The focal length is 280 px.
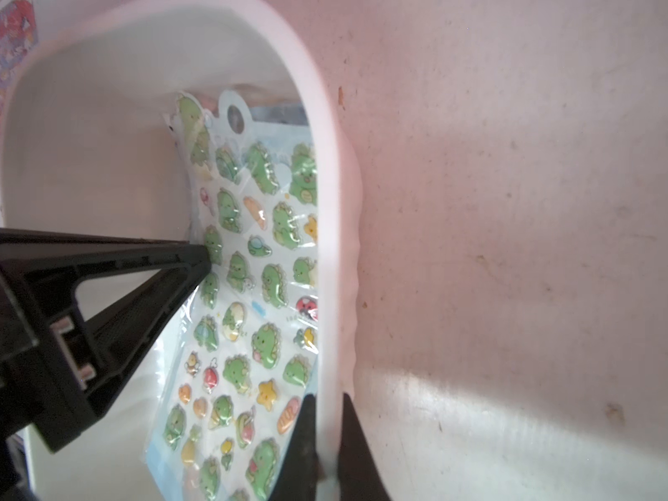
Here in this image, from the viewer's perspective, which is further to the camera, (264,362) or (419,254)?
(264,362)

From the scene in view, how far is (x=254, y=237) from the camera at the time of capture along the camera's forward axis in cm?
13.6

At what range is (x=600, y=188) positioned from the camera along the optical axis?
0.319ft

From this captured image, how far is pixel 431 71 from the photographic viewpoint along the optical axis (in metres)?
0.112

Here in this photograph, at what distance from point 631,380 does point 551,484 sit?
0.047 metres

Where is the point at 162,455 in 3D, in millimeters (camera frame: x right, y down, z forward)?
(-106, 118, 169)

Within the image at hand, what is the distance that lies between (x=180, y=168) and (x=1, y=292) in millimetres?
90

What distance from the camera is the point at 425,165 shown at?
11.6 centimetres

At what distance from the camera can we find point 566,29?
9.7 centimetres

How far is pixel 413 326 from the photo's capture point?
0.125 metres

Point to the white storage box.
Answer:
(327, 173)

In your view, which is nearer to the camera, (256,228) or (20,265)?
(20,265)

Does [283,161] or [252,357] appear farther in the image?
[252,357]

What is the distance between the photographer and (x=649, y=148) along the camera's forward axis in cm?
9.2

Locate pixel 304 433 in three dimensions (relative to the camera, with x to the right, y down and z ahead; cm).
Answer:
(-0.8, 4.5, 7.5)

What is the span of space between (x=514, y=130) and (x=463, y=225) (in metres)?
0.036

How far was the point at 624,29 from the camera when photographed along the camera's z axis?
0.092m

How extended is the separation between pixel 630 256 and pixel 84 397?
0.658 ft
